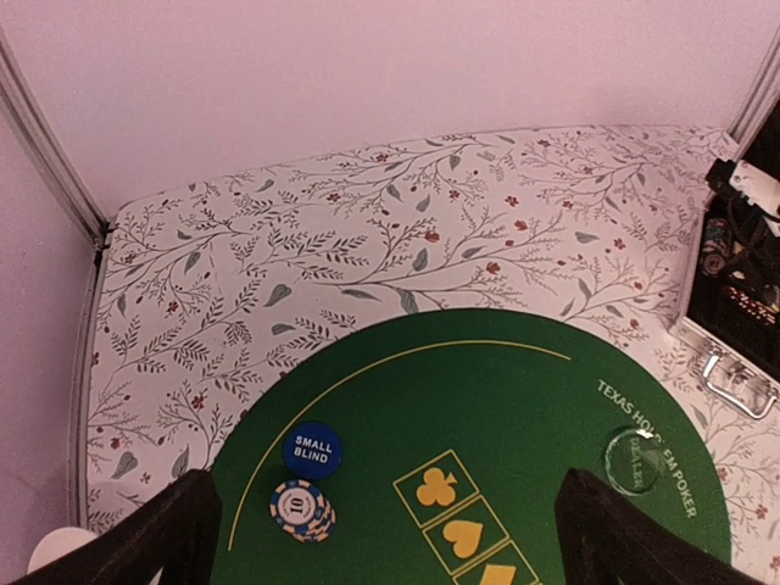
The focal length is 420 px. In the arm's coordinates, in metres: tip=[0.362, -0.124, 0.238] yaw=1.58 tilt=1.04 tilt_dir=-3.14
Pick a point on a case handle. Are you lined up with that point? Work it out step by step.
Case handle: pixel (716, 352)
Going straight down, the gripper lands at: (386, 524)
Gap right in the image ≈ 0.341 m
Gap up in the image ≈ 0.124 m
Image right, in the arm's axes = (cos(yaw), sin(yaw)) = (cos(1.58), sin(1.58)) = (-0.009, 1.000)
Image up, in the arm's axes = (-sin(yaw), cos(yaw)) = (-1.000, -0.009)
Move = gap right × image right + gap up × image up = 0.341 × (-0.009, 1.000) + 0.124 × (-1.000, -0.009) = (-0.127, 0.340) m
New position = tip + move = (0.362, -0.124) + (-0.127, 0.340) = (0.235, 0.216) m
Length of the move = √((-0.127)² + 0.340²) = 0.363 m
Lined up (within 0.02 m)? 0.363 ≥ 0.02, so no
